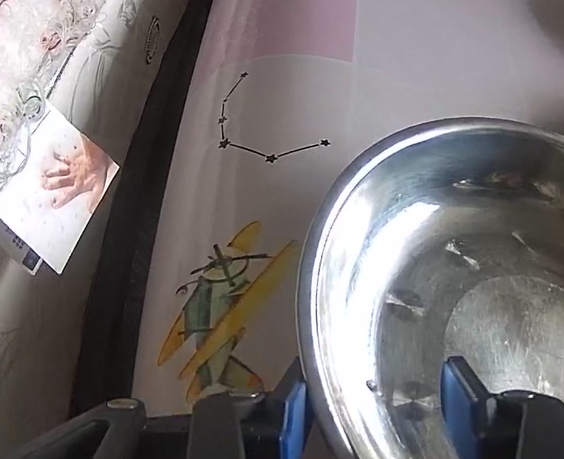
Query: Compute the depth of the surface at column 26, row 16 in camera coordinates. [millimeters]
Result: around 176 millimeters
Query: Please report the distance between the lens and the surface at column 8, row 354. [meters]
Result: around 0.24 meters
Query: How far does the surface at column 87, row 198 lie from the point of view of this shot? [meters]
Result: around 0.22 meters
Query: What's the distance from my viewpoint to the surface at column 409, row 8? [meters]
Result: around 0.34 meters
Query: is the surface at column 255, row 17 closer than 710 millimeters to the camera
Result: yes
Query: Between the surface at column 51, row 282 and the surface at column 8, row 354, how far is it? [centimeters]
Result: around 7 centimeters
